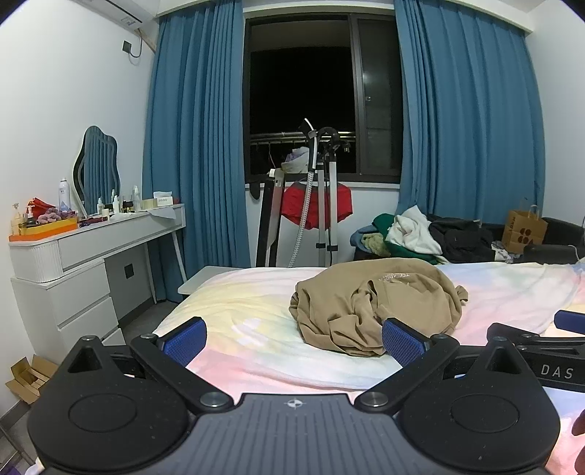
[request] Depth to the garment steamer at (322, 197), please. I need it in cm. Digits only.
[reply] 137.3
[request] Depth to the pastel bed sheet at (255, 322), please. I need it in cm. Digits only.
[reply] 53.0
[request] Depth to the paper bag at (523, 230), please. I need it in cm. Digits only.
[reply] 138.2
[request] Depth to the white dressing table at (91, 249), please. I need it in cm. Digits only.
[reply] 95.2
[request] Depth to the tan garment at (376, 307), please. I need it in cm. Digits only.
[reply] 47.4
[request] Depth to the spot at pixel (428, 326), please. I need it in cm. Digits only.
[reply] 42.8
